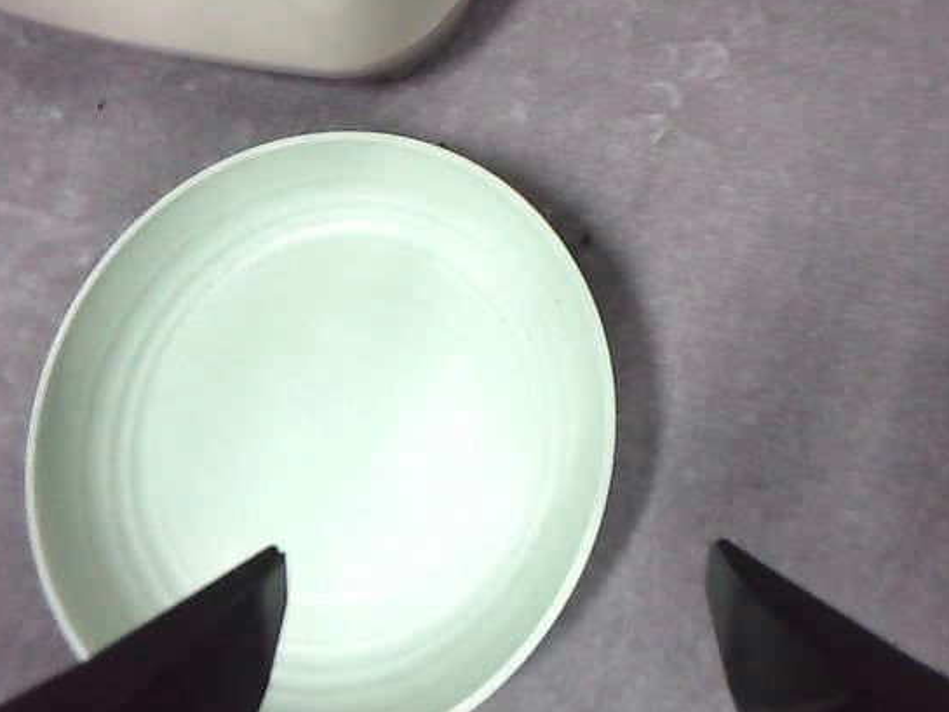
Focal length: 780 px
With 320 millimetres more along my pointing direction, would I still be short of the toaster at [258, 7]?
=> no
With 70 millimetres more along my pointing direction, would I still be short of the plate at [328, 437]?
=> yes
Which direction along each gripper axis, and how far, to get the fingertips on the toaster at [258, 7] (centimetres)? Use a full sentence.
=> In the gripper's own frame, the offset from the fingertips to the toaster at [258, 7] is 7.6 centimetres left, 9.2 centimetres up and 17.1 centimetres forward.
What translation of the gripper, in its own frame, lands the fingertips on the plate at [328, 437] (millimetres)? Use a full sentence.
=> In the end effector's own frame, reaching the plate at [328, 437] takes a move of 59 millimetres left, 44 millimetres down and 141 millimetres forward.
